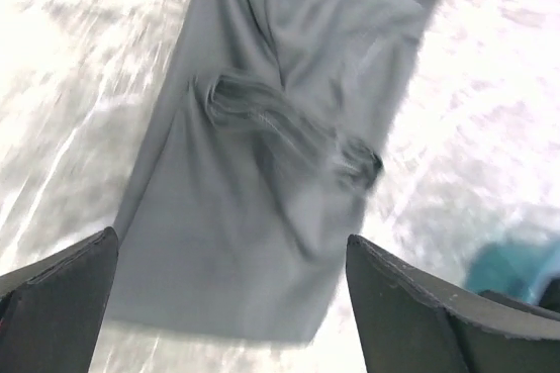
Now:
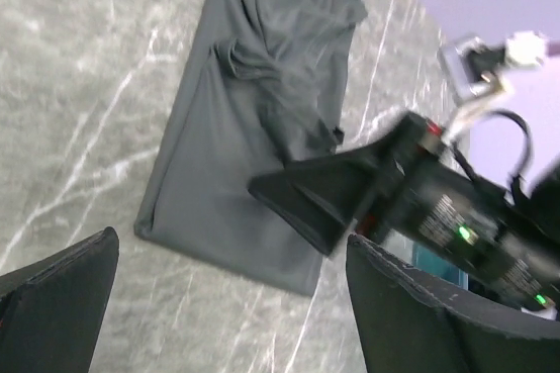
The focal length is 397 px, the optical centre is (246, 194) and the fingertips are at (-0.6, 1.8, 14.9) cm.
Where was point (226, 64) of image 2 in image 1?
[204, 110]
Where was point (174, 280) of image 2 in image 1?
[133, 352]
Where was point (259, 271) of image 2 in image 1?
[243, 327]
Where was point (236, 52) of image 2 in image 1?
[217, 94]
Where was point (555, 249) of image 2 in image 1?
out of view
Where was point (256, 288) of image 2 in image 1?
[237, 345]
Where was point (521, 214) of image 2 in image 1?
out of view
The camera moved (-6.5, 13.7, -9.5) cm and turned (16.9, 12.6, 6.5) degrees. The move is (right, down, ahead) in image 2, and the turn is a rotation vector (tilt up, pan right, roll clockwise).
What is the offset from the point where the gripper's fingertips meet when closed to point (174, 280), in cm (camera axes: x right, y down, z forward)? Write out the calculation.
Same point in image 1: (133, 352)
Lens distortion: small
Corrected for the turn = (133, 352) rotated by (-16.9, -12.6, -6.5) degrees = (27, 561)
Disparity in y = 561 − 280 = 281 px
Pixels from centre = 561 − 194 = 367 px
Depth = (focal length × move down − pixels from centre × move ahead) / disparity = (397 × 13.7 − 367 × (-9.5)) / 281 = (5438.9 − (-3486.5)) / 281 = 8925.4 / 281 = 31.8 cm
Right of the camera = (x − centre x) × depth / focal length = (174 − 246) × 31.8 / 397 = -5.8 cm
Down from the camera = (y − centre y) × depth / focal length = (280 − 194) × 31.8 / 397 = 6.9 cm
Offset = (right, down, depth) − fingertips = (-5.8, 6.9, 31.8) − (-0.6, 1.8, 14.9) = (-5.2, 5.1, 16.9) cm
Between the fingers? no
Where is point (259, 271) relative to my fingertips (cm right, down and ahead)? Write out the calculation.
Same point in image 1: (243, 327)
Lens distortion: small
Corrected for the turn = (243, 327) rotated by (-16.9, -12.6, -6.5) degrees = (171, 487)
Disparity in y = 487 − 271 = 216 px
Pixels from centre = 487 − 194 = 293 px
Depth = (focal length × move down − pixels from centre × move ahead) / disparity = (397 × 13.7 − 293 × (-9.5)) / 216 = (5438.9 − (-2783.5)) / 216 = 8222.4 / 216 = 38.1 cm
Right of the camera = (x − centre x) × depth / focal length = (259 − 246) × 38.1 / 397 = 1.2 cm
Down from the camera = (y − centre y) × depth / focal length = (271 − 194) × 38.1 / 397 = 7.4 cm
Offset = (right, down, depth) − fingertips = (1.2, 7.4, 38.1) − (-0.6, 1.8, 14.9) = (1.8, 5.6, 23.2) cm
Between the fingers? no
